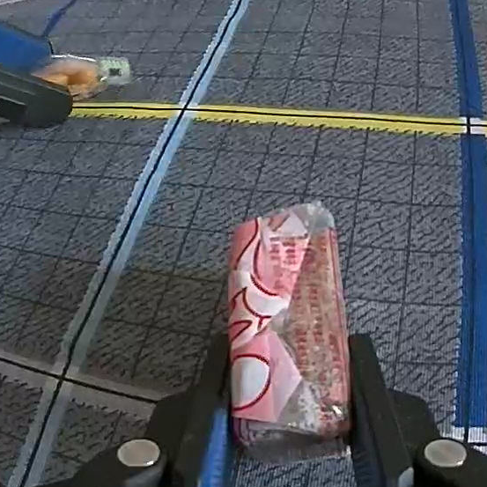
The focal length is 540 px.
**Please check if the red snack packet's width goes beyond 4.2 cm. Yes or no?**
no

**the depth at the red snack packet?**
10.5 cm

